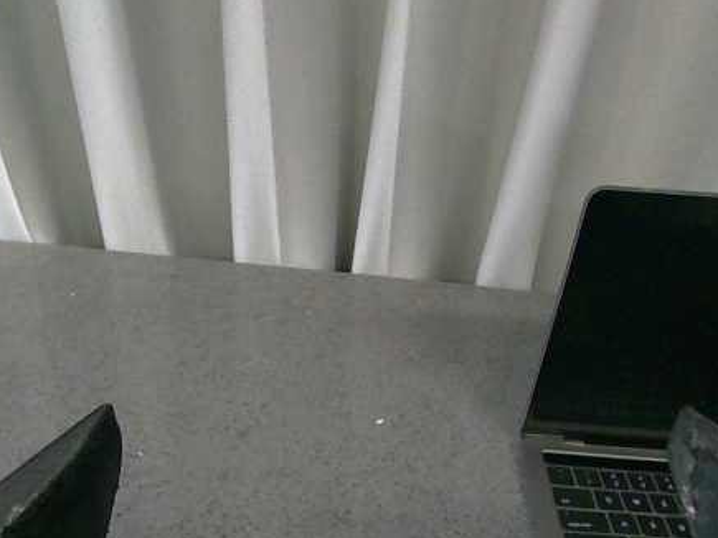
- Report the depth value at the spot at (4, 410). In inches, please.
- 18.9 inches.
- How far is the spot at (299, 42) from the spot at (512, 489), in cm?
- 39.3 centimetres.
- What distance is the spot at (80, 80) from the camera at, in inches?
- 23.7 inches.
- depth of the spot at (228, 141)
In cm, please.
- 61.8 centimetres.
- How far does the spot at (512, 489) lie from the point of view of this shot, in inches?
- 17.8 inches.
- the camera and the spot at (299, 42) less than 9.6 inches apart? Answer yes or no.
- No.
